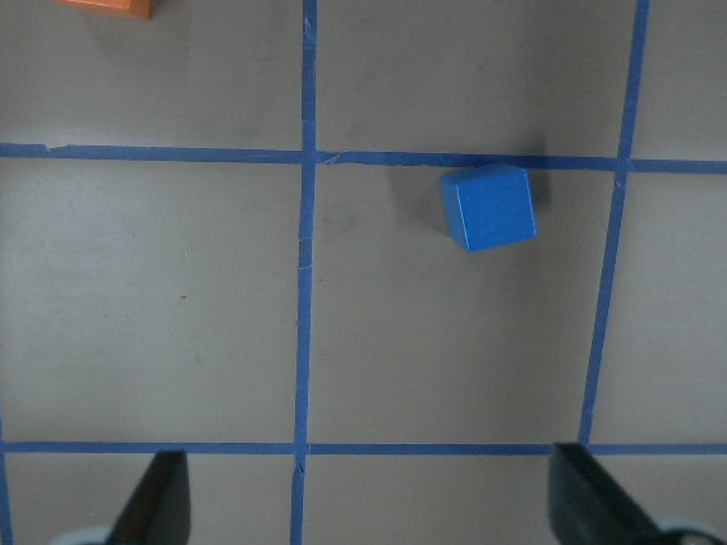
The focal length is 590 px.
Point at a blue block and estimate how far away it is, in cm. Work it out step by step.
Position in the image: (487, 201)
Edge pixels: (446, 215), (530, 198)
Size in the image = √((530 − 446)² + (215 − 198)²) = 86 px
True size ≈ 5.9 cm
Distance from the camera = focal length × true size ÷ size in the image = 590 × 5.9 ÷ 86 = 40.5 cm
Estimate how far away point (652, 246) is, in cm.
46.1
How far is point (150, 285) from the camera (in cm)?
45.4
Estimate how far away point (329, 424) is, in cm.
48.5
